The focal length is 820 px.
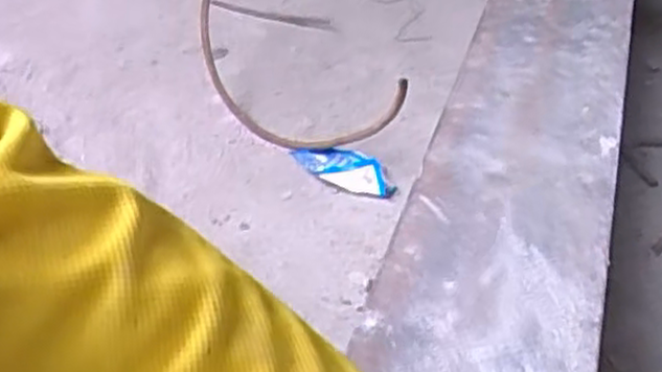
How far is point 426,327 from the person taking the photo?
0.42 meters

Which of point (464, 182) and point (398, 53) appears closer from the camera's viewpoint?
point (464, 182)

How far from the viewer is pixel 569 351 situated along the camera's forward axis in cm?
40.5

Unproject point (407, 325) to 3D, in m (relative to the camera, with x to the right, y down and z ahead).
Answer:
(0.039, 0.072, 0.422)

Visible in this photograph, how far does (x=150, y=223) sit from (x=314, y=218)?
1.632ft

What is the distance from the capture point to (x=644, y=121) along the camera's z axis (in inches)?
33.97

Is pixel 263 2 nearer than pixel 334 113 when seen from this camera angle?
No

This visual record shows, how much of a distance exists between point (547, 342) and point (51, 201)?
274mm

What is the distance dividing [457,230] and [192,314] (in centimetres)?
28.1

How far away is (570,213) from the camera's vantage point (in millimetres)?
487

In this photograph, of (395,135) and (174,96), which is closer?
(395,135)

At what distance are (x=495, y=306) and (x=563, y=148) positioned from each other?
159 mm

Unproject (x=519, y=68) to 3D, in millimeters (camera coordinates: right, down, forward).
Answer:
(147, -92, 636)

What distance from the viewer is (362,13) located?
1.06m

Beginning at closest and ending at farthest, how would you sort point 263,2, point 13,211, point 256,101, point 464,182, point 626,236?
point 13,211, point 464,182, point 626,236, point 256,101, point 263,2

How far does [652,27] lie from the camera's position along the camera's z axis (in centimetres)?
108.9

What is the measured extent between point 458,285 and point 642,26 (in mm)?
777

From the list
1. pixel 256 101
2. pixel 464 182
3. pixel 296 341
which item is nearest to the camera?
pixel 296 341

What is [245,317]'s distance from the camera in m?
0.24

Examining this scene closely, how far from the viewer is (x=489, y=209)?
1.649ft

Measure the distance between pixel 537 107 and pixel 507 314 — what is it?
21.3 cm

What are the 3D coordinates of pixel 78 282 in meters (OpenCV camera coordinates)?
(-0.067, 0.026, 0.219)

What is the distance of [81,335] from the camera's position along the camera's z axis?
220mm
